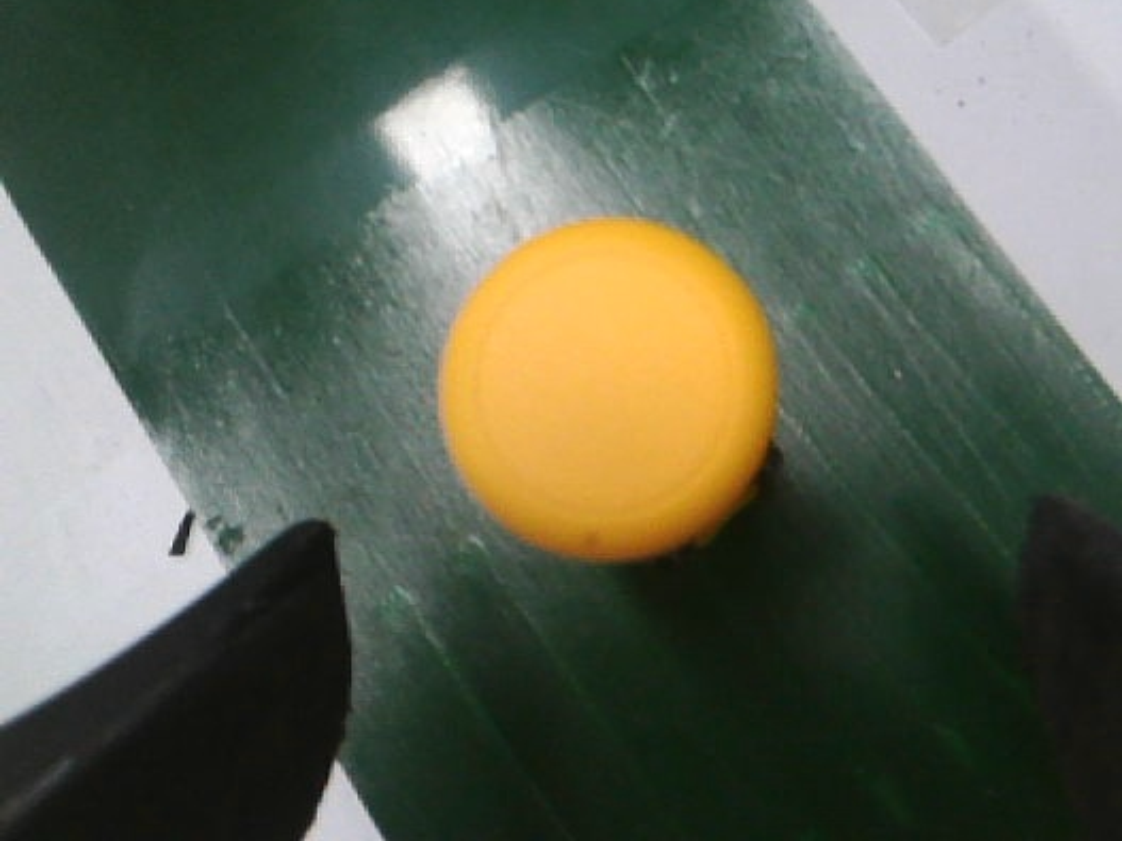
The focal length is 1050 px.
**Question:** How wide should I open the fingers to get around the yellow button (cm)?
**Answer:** about 4 centimetres

